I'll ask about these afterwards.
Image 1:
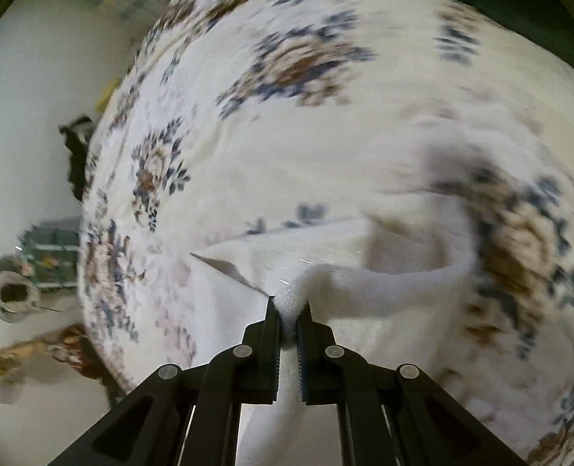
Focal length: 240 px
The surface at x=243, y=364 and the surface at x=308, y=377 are 24 mm apart.
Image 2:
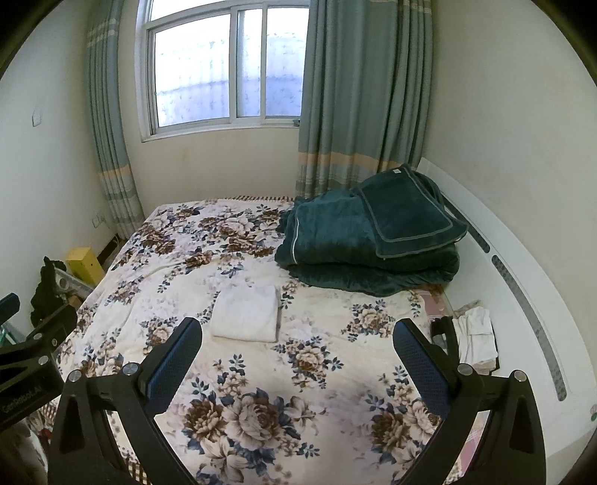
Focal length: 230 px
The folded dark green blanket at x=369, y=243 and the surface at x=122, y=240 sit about 2322 mm from each other.
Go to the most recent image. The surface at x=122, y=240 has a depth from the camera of 1866 mm.
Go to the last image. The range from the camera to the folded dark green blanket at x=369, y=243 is 867 mm.
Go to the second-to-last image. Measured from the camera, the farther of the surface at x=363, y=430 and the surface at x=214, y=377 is the surface at x=214, y=377.
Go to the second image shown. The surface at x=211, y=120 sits 1510 mm from the camera.
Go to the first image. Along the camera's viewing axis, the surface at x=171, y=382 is 60 mm out.
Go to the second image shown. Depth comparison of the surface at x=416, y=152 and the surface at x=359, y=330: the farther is the surface at x=416, y=152.
